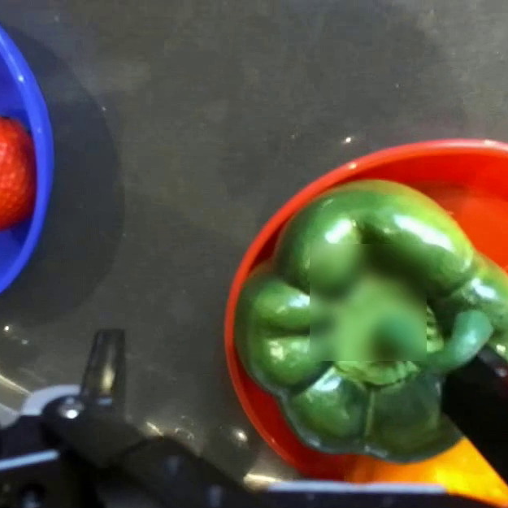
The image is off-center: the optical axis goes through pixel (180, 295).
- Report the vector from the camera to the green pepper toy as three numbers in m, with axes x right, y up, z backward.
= (0.054, -0.002, -0.161)
